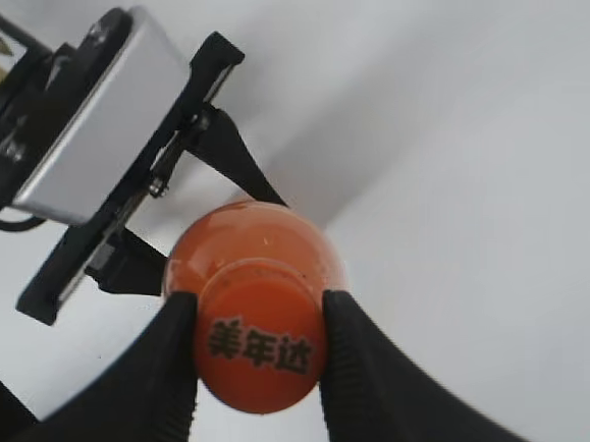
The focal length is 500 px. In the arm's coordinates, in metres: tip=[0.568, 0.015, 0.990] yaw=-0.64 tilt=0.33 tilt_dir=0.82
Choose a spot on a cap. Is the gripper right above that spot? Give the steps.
Cap: at (259, 347)
Going straight down, the gripper lands at: (261, 330)
Gap right in the image ≈ -0.002 m
Gap up in the image ≈ 0.002 m
Image right, in the arm's axes = (cos(yaw), sin(yaw)) = (cos(-0.64), sin(-0.64)) = (0.802, -0.597)
Image up, in the arm's axes = (-sin(yaw), cos(yaw)) = (0.597, 0.802)
Move = gap right × image right + gap up × image up = -0.002 × (0.802, -0.597) + 0.002 × (0.597, 0.802) = (0.000, 0.003) m
Target = tip + move = (0.568, 0.015) + (0.000, 0.003) = (0.568, 0.018) m
Length of the move = √(0.000² + 0.003²) = 0.003 m
Lined up (within 0.02 m)? 0.003 < 0.02, so yes
